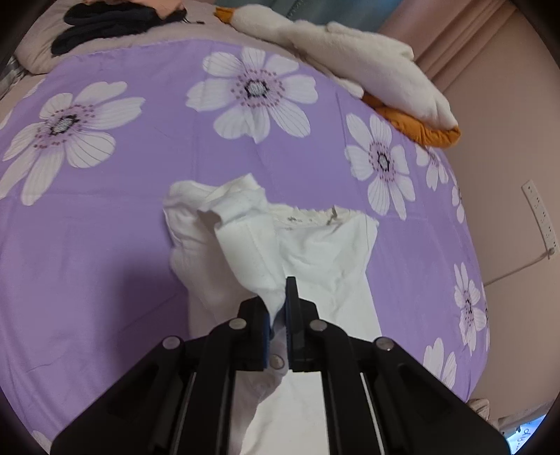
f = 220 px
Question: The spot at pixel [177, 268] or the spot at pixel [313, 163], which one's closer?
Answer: The spot at pixel [177, 268]

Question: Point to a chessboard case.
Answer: Chessboard case not visible

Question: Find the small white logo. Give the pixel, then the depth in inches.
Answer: Not in frame

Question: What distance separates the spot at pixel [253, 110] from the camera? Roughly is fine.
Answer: 12 inches

